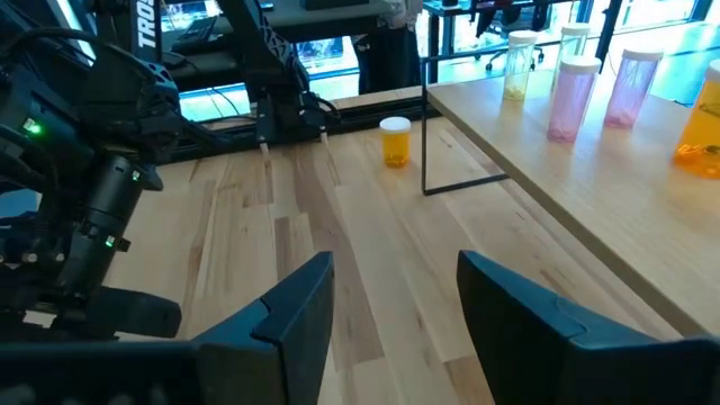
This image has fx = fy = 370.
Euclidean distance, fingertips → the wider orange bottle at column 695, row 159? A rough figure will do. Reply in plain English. Measured at the fingertips, my distance to the wider orange bottle at column 695, row 159 is 256mm.
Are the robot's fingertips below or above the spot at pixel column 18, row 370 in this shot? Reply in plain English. In the shot, the robot's fingertips are above the spot at pixel column 18, row 370.
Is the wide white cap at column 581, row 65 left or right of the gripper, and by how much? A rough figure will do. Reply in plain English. The off-center distance of the wide white cap at column 581, row 65 from the gripper centerline is 141mm to the right.
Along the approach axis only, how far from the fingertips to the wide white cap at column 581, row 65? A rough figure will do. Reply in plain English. The forward distance from the fingertips along the tool axis to the wide white cap at column 581, row 65 is 180mm.
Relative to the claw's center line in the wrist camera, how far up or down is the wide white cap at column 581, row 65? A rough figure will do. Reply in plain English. For the arm to point straight at the wide white cap at column 581, row 65, its up/down shift in the gripper's own frame is 57mm up.
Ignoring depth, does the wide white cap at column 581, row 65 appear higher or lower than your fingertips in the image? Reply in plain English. The wide white cap at column 581, row 65 is higher in the image.
